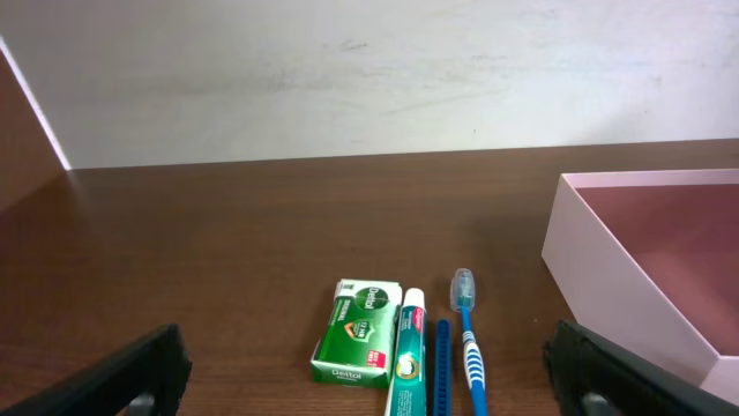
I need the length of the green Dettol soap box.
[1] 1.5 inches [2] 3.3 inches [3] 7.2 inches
[2] 3.3 inches
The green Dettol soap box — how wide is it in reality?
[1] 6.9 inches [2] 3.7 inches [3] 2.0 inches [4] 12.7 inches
[3] 2.0 inches
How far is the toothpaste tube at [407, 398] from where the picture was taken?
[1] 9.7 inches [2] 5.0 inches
[1] 9.7 inches
